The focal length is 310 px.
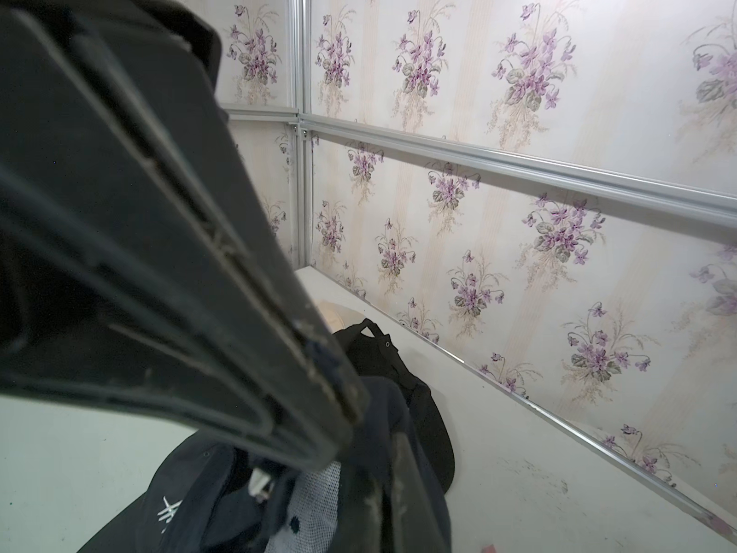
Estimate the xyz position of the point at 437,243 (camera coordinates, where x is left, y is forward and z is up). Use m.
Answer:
(-0.151, 0.665, 0.066)

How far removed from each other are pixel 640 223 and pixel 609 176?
0.299ft

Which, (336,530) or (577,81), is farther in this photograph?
(577,81)

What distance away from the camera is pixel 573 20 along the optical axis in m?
0.416

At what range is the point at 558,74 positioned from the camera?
444 mm

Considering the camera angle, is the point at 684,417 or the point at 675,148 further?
the point at 684,417

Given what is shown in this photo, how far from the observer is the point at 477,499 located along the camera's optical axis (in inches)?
16.58

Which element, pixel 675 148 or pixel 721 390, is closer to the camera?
pixel 675 148

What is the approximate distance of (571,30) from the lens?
1.377 ft

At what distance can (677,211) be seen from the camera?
359 mm

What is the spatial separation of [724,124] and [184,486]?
2.467ft

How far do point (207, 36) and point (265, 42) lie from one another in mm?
764

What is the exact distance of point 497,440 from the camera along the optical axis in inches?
19.76

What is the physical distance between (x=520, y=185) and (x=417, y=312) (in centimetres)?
34.5

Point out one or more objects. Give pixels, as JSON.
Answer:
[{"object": "navy cap", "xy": [383, 402]}]

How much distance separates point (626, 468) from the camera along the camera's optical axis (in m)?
0.485

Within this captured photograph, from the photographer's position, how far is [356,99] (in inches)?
27.41

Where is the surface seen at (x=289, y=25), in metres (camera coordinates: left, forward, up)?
(0.181, 0.717, 0.538)
